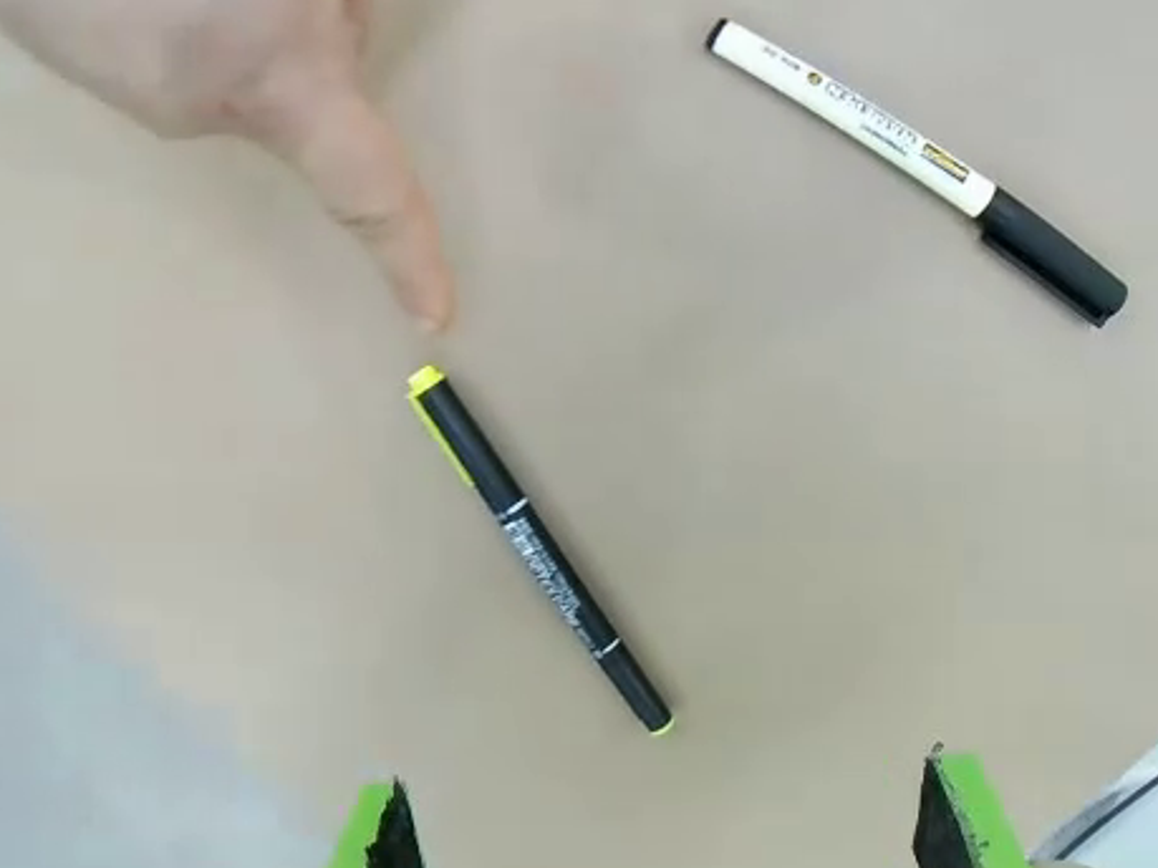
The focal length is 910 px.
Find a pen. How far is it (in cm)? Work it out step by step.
Location: (543, 553)
Opposite edges: (417, 373), (659, 733)
Size in the image = √((659 - 417)² + (733 - 373)²) = 434 px
Physical size ≈ 13.3 cm
Distance = focal length · physical size / size in the image = 910 · 13.3 / 434 = 27.9 cm
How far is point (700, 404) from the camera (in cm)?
26.0
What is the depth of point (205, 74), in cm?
13.8
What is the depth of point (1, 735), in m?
1.422
